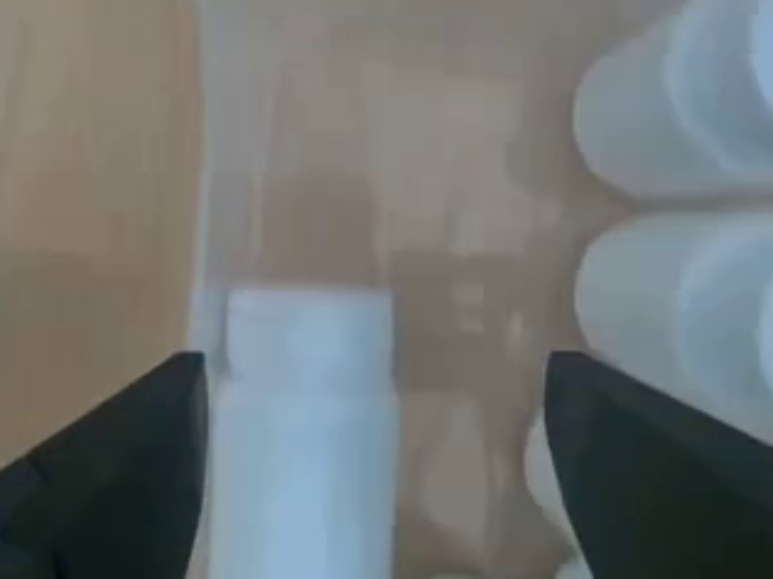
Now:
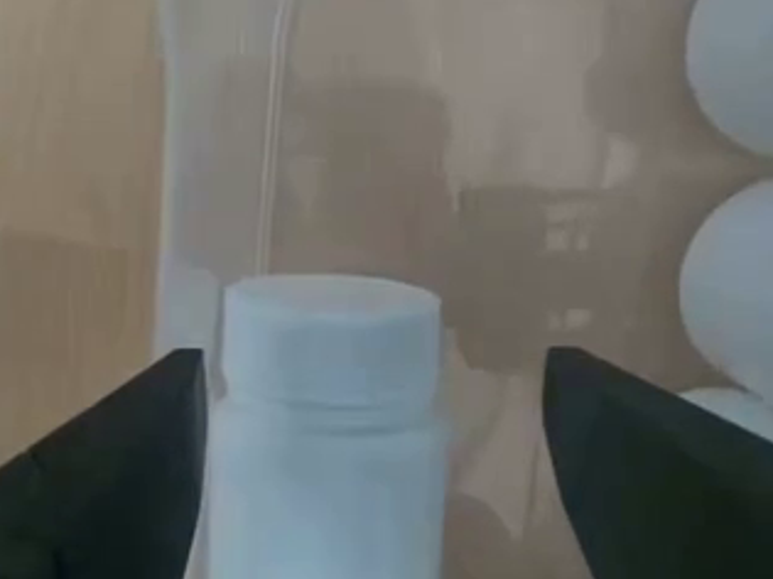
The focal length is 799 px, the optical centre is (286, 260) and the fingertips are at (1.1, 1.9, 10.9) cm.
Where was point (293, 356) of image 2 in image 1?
[286, 336]
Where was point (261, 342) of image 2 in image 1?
[261, 327]
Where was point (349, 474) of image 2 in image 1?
[331, 431]
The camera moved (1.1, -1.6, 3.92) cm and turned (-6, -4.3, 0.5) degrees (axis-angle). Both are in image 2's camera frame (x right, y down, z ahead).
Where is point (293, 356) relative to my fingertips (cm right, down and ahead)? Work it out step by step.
Match in image 1: (286, 336)
Lens distortion: small
Corrected for the turn = (286, 336) rotated by (6, 4.3, -0.5) degrees = (346, 252)
Shift in y = 252 − 356 = -104 px
Pixels from centre = 252 − 260 = -8 px
Depth = (focal length × move down − pixels from centre × move ahead) / shift = (799 × (-1.6) − (-8) × 3.92) / (-104) = (-1278.4 − (-31.36)) / (-104) = -1247.04 / (-104) = 12.0 cm
Right of the camera = (x − centre x) × depth / focal length = (293 − 286) × 12.0 / 799 = 0.1 cm
Down from the camera = (y − centre y) × depth / focal length = (356 − 260) × 12.0 / 799 = 1.4 cm
Offset = (right, down, depth) − fingertips = (0.1, 1.4, 12.0) − (1.1, 1.9, 10.9) = (-1.0, -0.5, 1.1) cm
Is that point where the fingertips would close? maybe
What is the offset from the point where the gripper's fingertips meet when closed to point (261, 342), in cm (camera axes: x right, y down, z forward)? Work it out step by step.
Match in image 1: (261, 327)
Lens distortion: small
Corrected for the turn = (261, 327) rotated by (6, 4.3, -0.5) degrees = (321, 243)
Shift in y = 243 − 342 = -99 px
Pixels from centre = 243 − 260 = -17 px
Depth = (focal length × move down − pixels from centre × move ahead) / shift = (799 × (-1.6) − (-17) × 3.92) / (-99) = (-1278.4 − (-66.64)) / (-99) = -1211.76 / (-99) = 12.2 cm
Right of the camera = (x − centre x) × depth / focal length = (261 − 286) × 12.2 / 799 = -0.4 cm
Down from the camera = (y − centre y) × depth / focal length = (342 − 260) × 12.2 / 799 = 1.3 cm
Offset = (right, down, depth) − fingertips = (-0.4, 1.3, 12.2) − (1.1, 1.9, 10.9) = (-1.5, -0.6, 1.3) cm
Is that point where the fingertips would close? maybe
